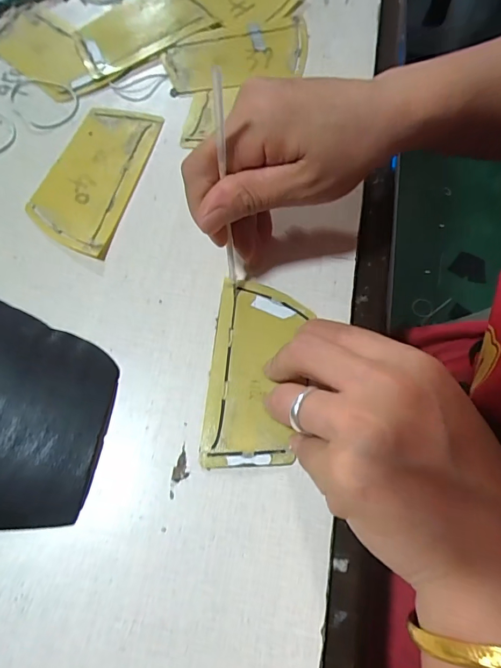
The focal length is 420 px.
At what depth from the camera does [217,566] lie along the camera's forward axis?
21.6 cm

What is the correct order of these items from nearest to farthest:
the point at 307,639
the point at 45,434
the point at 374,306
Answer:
the point at 307,639, the point at 45,434, the point at 374,306

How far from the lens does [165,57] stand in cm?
33.2

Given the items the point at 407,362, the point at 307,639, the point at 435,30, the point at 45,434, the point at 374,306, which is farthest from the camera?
the point at 435,30

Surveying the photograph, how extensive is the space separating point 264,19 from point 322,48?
0.06 meters

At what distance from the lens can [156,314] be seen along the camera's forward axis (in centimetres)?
26.5

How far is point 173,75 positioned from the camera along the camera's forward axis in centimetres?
32.6

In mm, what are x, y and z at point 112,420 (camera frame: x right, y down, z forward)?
(-80, 50, 240)

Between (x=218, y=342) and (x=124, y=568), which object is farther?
(x=218, y=342)

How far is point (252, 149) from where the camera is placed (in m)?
0.20

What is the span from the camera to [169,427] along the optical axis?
241 millimetres

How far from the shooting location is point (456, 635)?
0.15 m

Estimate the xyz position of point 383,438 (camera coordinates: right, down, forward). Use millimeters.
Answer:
(51, 40, 159)

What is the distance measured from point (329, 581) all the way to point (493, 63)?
0.990ft

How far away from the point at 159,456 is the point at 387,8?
0.42 m

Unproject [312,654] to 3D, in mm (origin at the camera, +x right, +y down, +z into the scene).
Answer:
(30, 156, 202)

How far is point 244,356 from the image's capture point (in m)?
0.25

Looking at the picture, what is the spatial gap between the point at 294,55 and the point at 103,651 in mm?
416

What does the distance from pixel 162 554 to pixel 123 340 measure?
12.2cm

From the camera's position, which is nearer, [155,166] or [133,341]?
[133,341]

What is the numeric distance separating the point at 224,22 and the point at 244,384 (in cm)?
30.2

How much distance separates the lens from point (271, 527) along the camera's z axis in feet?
0.73

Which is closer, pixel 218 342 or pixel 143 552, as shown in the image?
pixel 143 552
